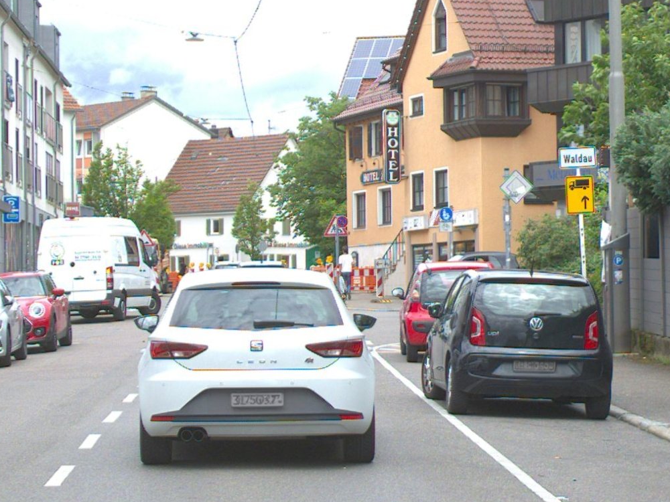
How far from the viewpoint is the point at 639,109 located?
33980 millimetres

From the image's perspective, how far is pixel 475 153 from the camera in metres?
77.9

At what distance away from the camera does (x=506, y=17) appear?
77.0 m

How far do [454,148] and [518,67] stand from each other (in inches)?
200

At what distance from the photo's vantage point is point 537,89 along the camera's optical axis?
252 feet

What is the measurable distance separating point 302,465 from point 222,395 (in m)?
1.47

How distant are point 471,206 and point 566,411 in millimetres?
44178

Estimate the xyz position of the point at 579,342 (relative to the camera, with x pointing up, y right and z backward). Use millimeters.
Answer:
(-882, 2382, -22313)

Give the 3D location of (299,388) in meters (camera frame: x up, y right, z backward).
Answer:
(-0.94, -0.25, -15.78)

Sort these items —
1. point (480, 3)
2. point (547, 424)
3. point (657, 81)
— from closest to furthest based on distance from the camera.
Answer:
point (547, 424) < point (657, 81) < point (480, 3)

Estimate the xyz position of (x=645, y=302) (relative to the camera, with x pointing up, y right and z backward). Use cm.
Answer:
(-73, 449, -3309)

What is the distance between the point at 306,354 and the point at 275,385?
30cm

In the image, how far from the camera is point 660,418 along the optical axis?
72.7 ft

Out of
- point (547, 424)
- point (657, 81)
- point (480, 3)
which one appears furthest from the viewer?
point (480, 3)

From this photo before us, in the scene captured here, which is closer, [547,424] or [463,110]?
[547,424]

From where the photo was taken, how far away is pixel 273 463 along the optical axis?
17128 millimetres

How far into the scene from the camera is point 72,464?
17.2 metres

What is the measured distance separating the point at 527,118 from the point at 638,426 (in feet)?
178

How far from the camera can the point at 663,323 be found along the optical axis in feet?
109

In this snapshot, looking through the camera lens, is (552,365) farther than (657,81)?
No

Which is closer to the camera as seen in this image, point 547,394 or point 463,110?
point 547,394

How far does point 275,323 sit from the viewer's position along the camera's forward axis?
15.9 meters

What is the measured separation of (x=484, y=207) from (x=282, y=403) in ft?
202
